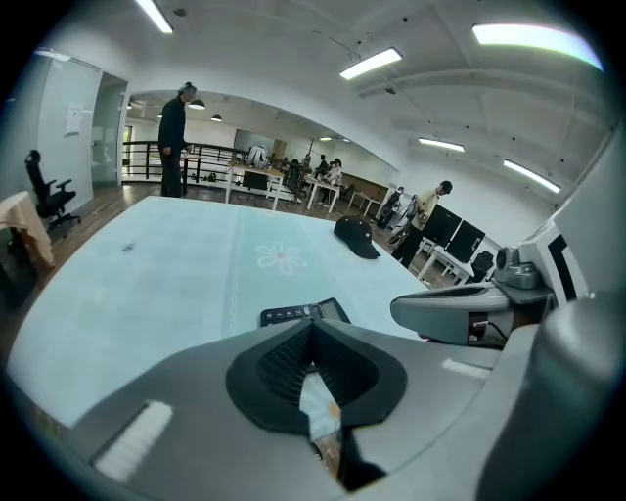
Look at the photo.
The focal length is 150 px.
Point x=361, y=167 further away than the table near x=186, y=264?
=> yes
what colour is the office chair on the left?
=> black
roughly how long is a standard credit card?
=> about 8.6 cm
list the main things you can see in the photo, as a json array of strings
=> ["table with a flower pattern", "baseball cap", "calculator", "people", "office chair", "monitors", "ceiling lights", "railing", "robot gripper"]
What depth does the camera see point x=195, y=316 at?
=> 19.0cm
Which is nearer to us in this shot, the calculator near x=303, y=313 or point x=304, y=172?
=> the calculator near x=303, y=313
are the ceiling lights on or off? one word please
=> on
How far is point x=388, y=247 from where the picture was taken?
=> 331.1cm
